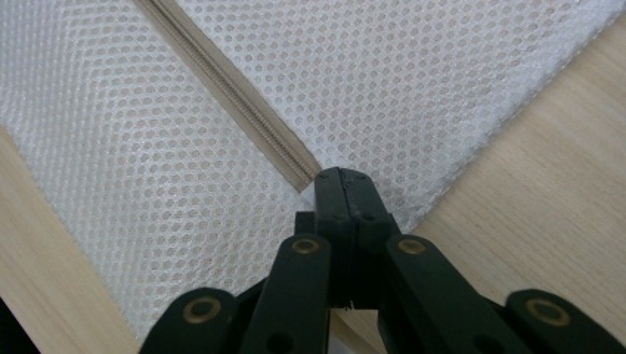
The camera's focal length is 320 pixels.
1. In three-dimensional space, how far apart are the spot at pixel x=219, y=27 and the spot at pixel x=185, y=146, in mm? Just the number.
50
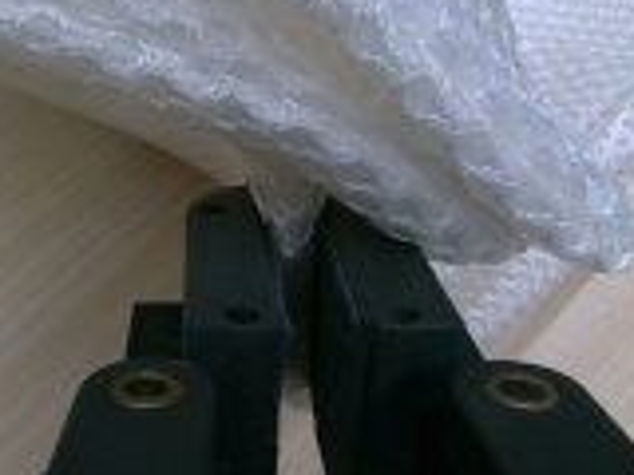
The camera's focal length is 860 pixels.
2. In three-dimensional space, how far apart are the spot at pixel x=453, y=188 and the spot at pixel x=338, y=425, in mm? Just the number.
32
